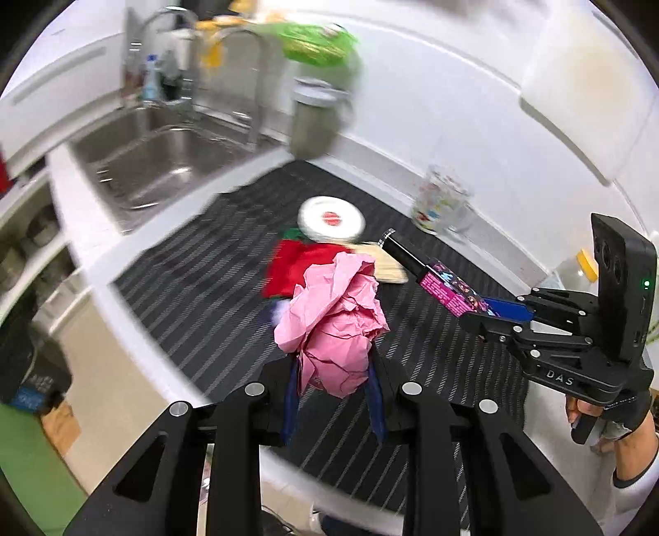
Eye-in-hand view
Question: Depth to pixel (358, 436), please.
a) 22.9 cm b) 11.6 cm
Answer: a

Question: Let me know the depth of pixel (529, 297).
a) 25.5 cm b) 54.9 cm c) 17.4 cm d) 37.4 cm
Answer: c

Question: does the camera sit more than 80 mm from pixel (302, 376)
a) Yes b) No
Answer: a

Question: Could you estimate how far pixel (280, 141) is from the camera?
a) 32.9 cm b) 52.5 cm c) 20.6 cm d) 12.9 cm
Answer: b

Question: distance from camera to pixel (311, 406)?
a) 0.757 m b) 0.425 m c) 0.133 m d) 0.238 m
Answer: d

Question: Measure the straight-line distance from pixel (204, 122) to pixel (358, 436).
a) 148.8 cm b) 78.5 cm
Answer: b

